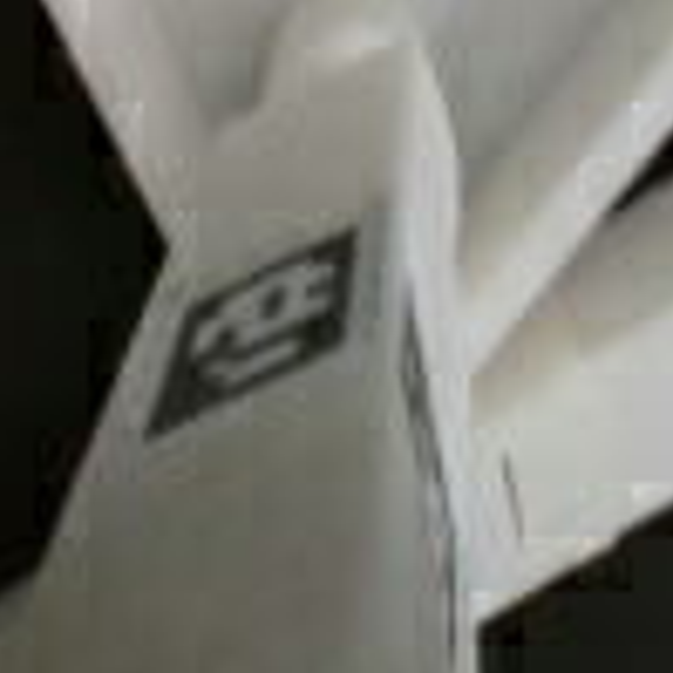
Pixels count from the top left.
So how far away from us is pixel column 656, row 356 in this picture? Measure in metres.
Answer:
0.178 m
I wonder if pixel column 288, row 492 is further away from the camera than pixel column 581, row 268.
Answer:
no
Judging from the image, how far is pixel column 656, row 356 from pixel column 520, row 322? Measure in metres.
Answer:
0.025 m
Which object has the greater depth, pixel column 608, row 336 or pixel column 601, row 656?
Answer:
pixel column 601, row 656
